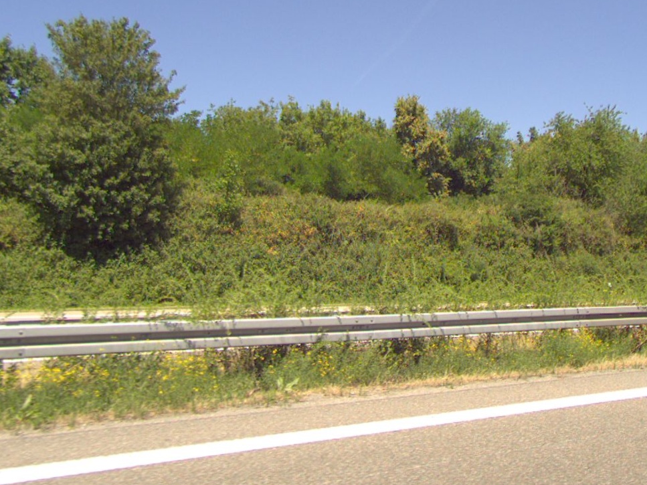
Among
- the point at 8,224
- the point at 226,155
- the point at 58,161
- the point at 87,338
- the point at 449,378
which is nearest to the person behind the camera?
the point at 87,338

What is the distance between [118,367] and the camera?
22.3 feet

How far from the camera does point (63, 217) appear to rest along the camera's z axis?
2812cm

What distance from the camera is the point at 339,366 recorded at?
308 inches

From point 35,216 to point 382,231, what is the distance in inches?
703

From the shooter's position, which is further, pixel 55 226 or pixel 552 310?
pixel 55 226

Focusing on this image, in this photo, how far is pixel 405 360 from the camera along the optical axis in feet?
28.4

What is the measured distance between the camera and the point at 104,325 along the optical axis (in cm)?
685

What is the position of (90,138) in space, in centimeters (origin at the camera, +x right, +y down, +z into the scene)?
(-991, -426, 2855)

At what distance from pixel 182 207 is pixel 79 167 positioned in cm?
571

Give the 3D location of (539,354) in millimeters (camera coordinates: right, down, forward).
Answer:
(3025, 1504, 9087)

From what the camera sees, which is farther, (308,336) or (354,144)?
(354,144)

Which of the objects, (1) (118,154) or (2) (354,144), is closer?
(1) (118,154)

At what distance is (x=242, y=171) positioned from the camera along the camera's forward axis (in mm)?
35949

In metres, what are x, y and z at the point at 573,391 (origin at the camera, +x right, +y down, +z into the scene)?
(2.69, 1.54, 6.99)

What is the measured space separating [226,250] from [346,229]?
7.49 meters

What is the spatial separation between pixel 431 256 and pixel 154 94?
16440 millimetres

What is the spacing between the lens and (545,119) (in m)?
54.2

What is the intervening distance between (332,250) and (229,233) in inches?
218

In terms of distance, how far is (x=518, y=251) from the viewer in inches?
1594

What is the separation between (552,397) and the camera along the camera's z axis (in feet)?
21.9

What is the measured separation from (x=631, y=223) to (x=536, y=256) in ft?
38.2

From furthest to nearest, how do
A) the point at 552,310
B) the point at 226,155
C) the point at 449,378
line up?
the point at 226,155, the point at 552,310, the point at 449,378
